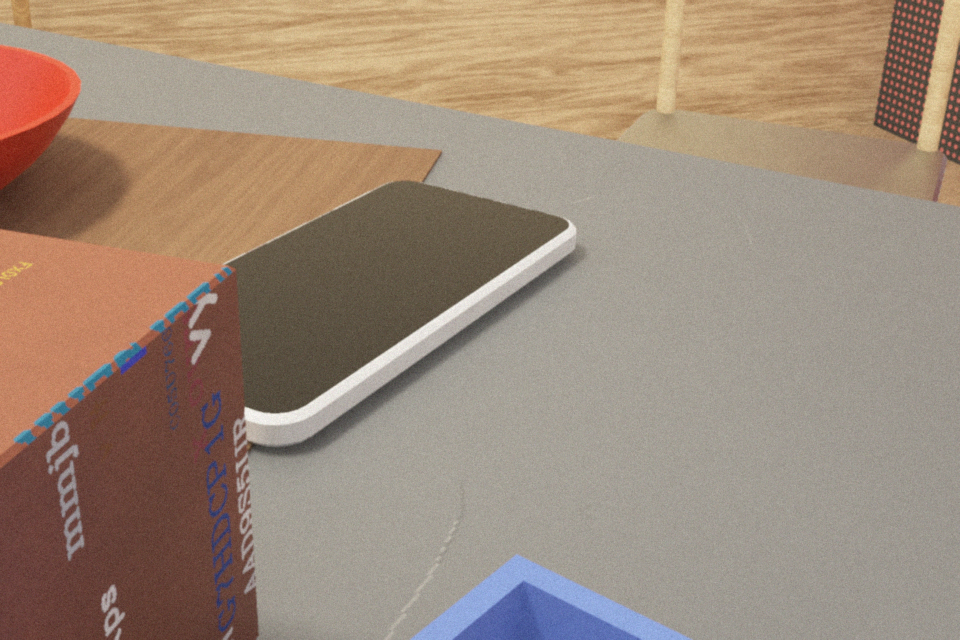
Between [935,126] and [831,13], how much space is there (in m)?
1.55

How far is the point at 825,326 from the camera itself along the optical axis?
1.116 ft

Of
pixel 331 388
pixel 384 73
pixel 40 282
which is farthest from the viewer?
pixel 384 73

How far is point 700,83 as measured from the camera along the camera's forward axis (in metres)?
3.14

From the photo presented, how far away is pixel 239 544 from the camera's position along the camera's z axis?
0.21 meters

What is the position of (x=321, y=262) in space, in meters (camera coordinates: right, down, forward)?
(-0.043, -0.016, 0.345)

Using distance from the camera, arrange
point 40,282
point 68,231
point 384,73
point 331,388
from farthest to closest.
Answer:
point 384,73
point 68,231
point 331,388
point 40,282

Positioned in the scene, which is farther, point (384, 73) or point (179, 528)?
point (384, 73)

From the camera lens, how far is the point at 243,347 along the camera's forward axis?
0.30m

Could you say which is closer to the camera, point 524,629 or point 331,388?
point 524,629

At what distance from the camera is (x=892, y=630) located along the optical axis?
0.23m

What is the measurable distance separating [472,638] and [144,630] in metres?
0.05

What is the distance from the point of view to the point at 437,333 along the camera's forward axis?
1.034 feet

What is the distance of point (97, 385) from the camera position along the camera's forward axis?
157mm

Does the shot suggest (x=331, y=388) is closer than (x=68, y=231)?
Yes

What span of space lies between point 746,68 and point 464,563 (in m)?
3.09

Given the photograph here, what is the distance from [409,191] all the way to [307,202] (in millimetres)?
35

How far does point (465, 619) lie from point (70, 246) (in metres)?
0.08

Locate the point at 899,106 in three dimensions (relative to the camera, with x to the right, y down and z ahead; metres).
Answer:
(1.096, -0.558, 3.309)

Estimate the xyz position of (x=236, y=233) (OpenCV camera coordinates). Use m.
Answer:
(-0.073, -0.026, 0.382)

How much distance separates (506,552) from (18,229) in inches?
8.22

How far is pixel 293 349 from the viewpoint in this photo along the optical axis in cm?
29.9

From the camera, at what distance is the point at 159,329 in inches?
6.70
